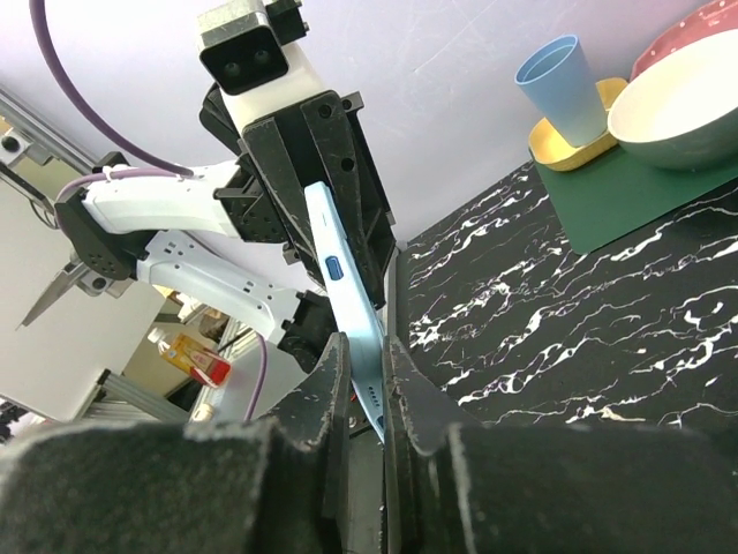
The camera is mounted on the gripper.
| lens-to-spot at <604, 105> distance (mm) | 621 |
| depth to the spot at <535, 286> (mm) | 535 |
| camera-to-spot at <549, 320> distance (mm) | 490 |
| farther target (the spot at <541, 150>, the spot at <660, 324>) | spot at <541, 150> |
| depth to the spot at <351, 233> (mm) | 242 |
